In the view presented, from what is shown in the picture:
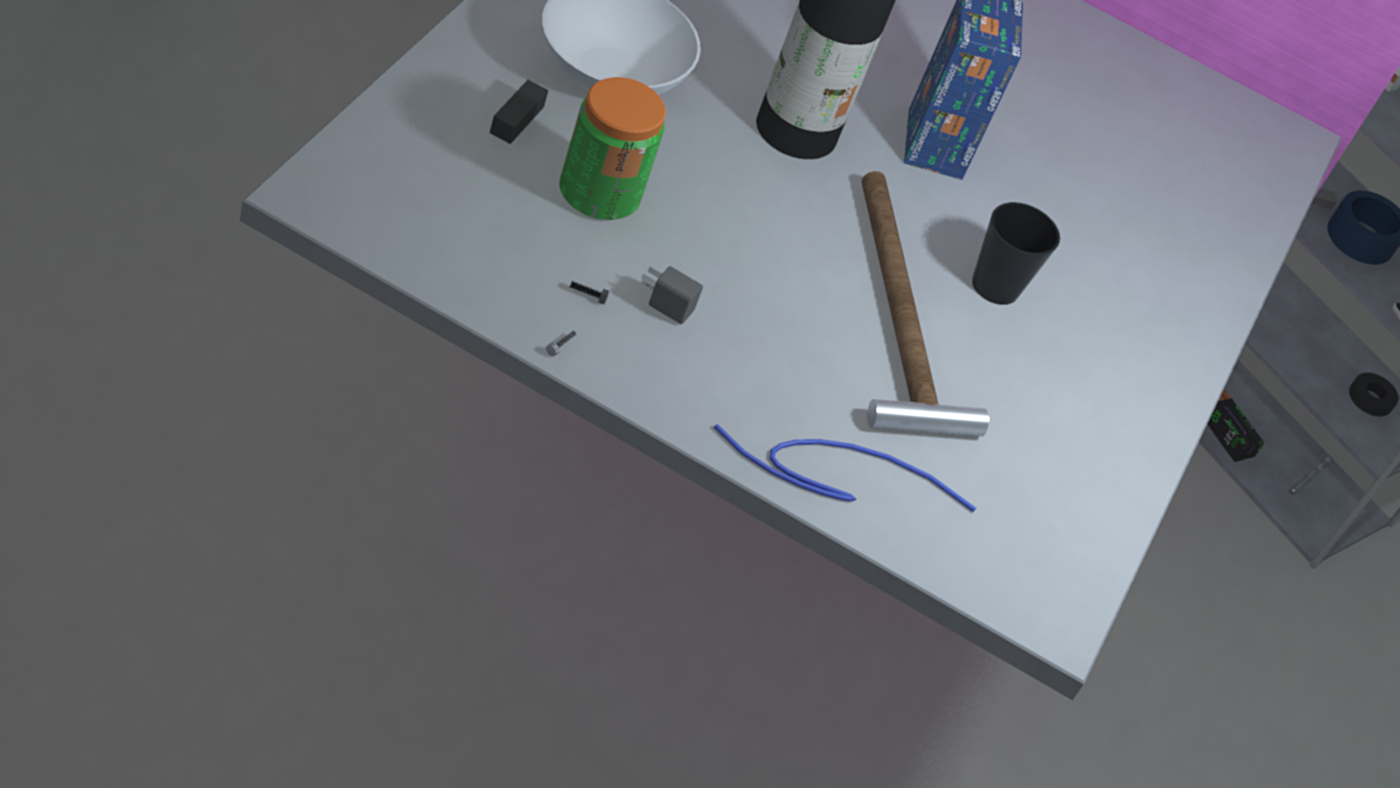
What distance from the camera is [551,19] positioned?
219.9cm

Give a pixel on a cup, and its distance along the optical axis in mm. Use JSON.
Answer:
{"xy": [1013, 251], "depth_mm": 2081}

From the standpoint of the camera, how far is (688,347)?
2.001 meters

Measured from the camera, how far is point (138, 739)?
2592 mm

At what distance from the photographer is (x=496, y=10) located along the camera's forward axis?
2244 mm

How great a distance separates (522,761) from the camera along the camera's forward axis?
2707mm

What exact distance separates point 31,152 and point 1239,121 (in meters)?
1.741

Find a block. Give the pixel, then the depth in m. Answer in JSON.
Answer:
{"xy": [518, 111], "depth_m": 2.117}

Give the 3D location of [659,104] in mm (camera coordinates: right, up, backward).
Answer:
(-38, 271, -2027)

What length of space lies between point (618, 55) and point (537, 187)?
0.744 ft

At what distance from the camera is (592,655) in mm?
2838

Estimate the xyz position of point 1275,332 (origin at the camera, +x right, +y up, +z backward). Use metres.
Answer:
(0.872, 0.093, -3.276)

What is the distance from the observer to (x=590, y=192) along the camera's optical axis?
2.050m

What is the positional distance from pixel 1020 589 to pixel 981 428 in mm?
169

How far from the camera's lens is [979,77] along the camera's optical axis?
2.157m

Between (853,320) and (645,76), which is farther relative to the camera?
(645,76)

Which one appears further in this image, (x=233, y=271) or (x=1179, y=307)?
(x=233, y=271)

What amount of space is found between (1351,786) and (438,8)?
188.9cm

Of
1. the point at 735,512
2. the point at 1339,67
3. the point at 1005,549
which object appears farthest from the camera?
the point at 735,512
